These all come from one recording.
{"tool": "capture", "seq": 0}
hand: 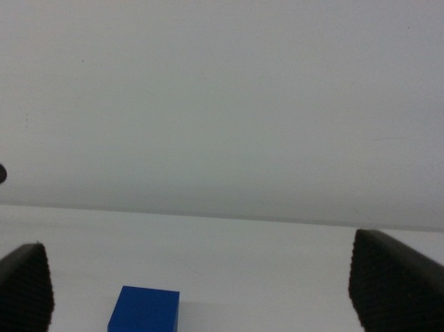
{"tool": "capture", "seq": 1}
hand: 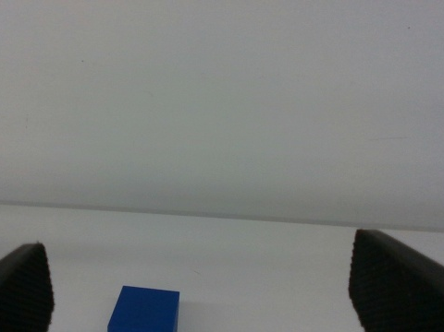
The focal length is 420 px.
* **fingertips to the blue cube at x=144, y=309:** 0.272 m
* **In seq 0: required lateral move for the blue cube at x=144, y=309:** left
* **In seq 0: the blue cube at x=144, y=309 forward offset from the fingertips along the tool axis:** 0.202 m
